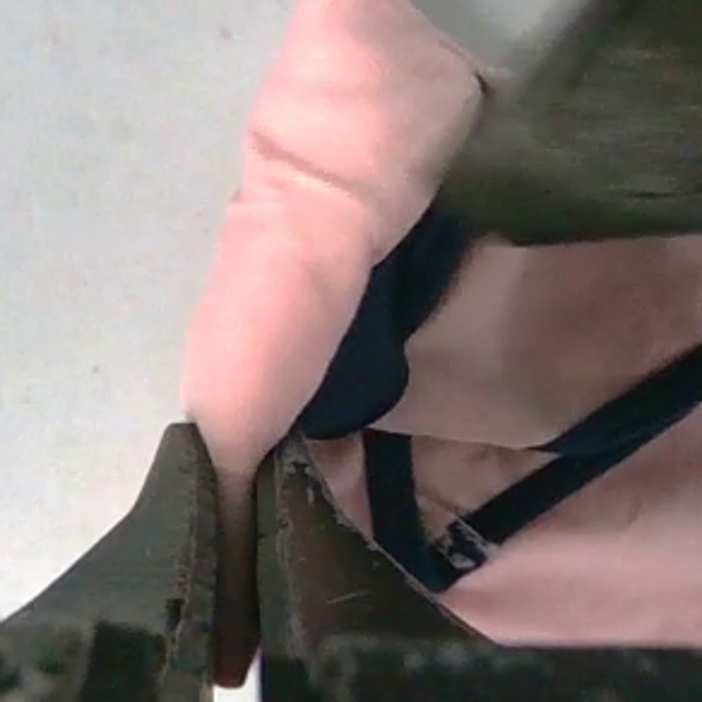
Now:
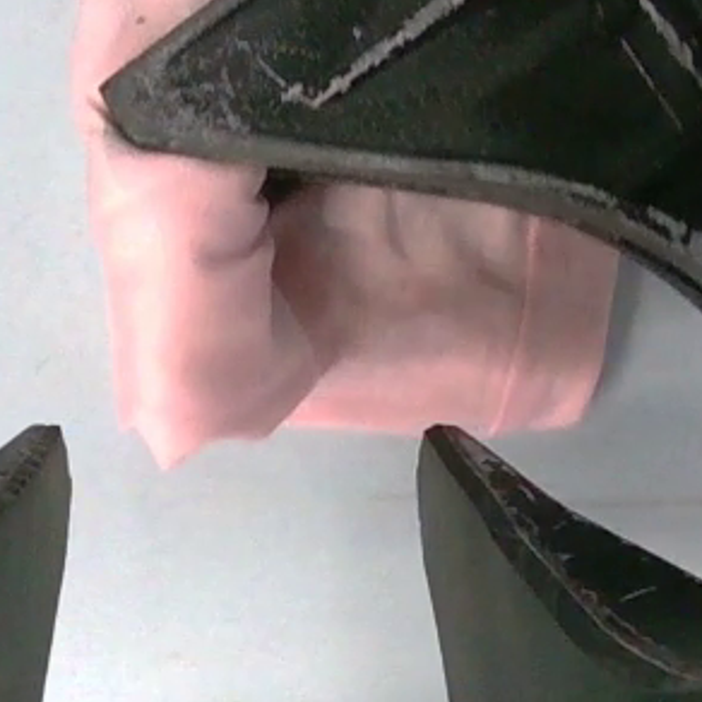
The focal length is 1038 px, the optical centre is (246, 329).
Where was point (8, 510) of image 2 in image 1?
on the gripper
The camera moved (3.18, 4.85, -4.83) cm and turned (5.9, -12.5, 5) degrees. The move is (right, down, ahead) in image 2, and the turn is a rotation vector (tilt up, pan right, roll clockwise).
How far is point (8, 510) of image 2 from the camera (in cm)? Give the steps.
Match in image 1: it moves with the camera, so can't triangulate
Estimated depth ≈ 10.9 cm
